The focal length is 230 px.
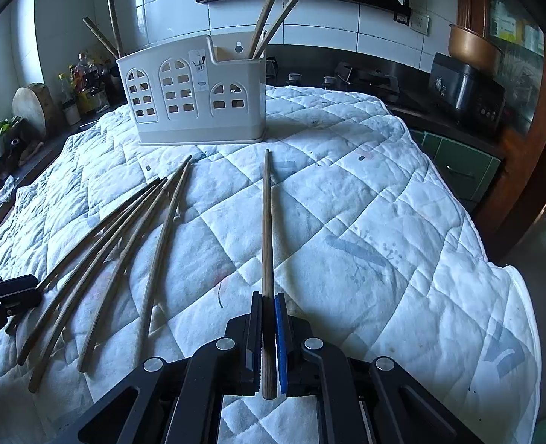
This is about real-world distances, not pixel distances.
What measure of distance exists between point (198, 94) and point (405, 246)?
265 mm

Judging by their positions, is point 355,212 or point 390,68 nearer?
point 355,212

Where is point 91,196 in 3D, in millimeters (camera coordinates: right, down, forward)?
(-218, -36, 216)

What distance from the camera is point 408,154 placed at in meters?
0.272

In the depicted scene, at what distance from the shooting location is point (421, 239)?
16.9 cm

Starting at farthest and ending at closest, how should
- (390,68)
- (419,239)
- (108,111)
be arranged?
(390,68) → (108,111) → (419,239)

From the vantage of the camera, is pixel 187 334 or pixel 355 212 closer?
pixel 187 334

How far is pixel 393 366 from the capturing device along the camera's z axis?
59 millimetres

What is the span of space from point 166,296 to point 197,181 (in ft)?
0.410

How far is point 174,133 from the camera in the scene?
0.902 feet

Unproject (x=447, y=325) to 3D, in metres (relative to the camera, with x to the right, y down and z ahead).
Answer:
(0.121, 0.067, 0.112)

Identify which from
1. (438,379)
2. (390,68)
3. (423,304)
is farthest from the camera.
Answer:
(390,68)

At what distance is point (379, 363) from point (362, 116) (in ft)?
1.330

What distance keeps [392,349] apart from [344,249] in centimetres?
8.0

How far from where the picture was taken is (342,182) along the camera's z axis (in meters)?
0.221

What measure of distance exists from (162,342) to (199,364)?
7.0cm

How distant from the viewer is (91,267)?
140 mm

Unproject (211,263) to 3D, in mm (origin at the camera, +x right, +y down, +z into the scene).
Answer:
(-43, 28, 156)

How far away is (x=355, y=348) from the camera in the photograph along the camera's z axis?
11.4cm

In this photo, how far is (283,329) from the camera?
0.282 ft

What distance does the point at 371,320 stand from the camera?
0.411ft

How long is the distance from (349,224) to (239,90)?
0.617 ft

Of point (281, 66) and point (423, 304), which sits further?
point (281, 66)
